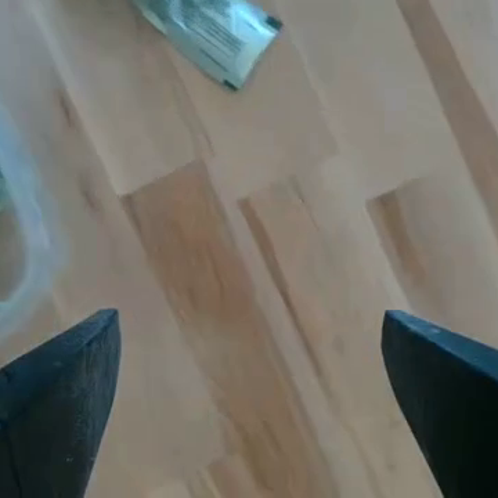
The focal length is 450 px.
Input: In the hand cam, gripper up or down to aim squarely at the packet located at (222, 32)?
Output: up
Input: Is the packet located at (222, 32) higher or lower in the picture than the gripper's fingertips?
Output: higher
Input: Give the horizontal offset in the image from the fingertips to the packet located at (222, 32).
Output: 8 mm left
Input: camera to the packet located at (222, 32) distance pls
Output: 176 mm
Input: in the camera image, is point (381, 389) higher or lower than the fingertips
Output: lower
